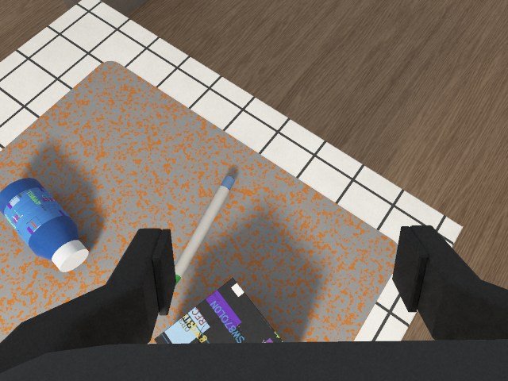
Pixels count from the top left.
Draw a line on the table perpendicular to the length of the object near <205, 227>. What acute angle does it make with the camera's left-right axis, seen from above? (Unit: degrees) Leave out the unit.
20
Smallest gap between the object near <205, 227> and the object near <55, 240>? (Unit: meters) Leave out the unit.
0.083
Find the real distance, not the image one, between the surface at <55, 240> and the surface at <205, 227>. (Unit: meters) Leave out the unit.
0.141
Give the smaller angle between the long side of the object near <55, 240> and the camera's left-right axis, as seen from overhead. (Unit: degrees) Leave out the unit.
45
